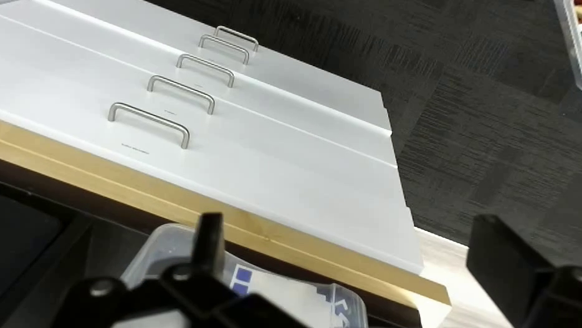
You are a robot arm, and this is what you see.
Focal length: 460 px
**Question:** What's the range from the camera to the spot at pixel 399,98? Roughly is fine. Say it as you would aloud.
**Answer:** One hundred thirty-four centimetres.

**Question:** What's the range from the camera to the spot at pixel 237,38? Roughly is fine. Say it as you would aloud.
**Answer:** One hundred thirteen centimetres.

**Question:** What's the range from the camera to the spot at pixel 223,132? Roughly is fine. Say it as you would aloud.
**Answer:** Sixty-nine centimetres.

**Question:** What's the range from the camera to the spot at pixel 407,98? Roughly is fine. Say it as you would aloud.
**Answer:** One hundred thirty-four centimetres.

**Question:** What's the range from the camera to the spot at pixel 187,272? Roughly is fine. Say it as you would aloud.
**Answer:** Eleven centimetres.

